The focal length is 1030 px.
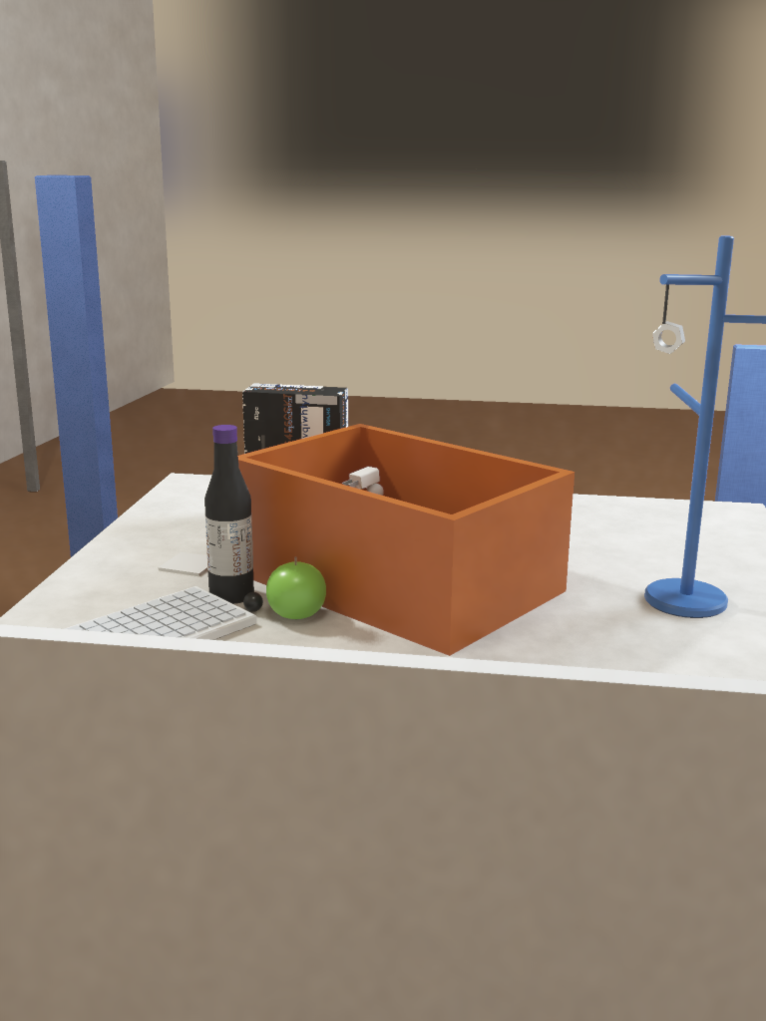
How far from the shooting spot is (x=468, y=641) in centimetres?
124.3

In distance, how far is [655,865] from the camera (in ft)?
2.543

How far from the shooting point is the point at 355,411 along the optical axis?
5.654m

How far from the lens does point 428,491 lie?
150.8cm

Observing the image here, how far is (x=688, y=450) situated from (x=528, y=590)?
12.689 ft

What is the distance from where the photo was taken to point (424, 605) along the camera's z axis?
1.227 meters

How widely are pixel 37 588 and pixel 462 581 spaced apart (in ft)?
1.947

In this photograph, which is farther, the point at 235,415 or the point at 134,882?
the point at 235,415

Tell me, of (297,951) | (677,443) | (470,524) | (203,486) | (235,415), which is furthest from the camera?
(235,415)

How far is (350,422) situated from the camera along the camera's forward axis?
5418mm

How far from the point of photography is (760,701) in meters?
0.721

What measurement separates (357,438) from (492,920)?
2.886 feet

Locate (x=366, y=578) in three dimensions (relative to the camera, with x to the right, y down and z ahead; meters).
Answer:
(-0.020, 0.085, 1.281)

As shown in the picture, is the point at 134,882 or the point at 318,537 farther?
the point at 318,537

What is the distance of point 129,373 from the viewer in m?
5.766

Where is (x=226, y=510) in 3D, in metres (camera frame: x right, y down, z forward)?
(-0.199, -0.001, 1.313)

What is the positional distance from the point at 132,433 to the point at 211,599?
13.140ft
